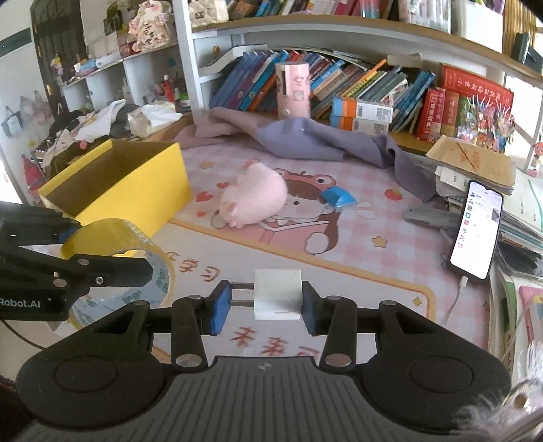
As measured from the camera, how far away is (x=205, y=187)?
0.50 metres

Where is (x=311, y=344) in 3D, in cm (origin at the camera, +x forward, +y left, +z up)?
(25.4, -5.2, -12.9)

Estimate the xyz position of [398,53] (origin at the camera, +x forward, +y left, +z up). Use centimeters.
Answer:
(50.6, -37.4, 47.8)

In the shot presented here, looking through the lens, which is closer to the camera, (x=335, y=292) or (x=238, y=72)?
(x=335, y=292)

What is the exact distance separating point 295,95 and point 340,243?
39.1 cm

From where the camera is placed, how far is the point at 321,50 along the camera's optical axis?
52.1 cm

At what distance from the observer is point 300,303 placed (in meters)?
0.12

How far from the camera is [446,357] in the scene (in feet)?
0.16

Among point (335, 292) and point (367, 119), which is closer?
point (335, 292)

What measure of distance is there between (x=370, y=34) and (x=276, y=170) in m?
0.50

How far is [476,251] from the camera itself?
272 mm

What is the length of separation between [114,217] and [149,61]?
0.93 meters

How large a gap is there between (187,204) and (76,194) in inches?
10.53

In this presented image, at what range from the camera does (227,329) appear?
27.5 centimetres

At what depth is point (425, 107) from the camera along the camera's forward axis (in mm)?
474

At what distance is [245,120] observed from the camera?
57.7 centimetres

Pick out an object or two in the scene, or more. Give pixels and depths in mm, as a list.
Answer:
- pink plush toy (253, 196): 357 mm
- open yellow box (136, 190): 345 mm
- white plug block (278, 294): 125 mm
- lit phone (475, 231): 282 mm

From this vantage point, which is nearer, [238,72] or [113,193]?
[113,193]
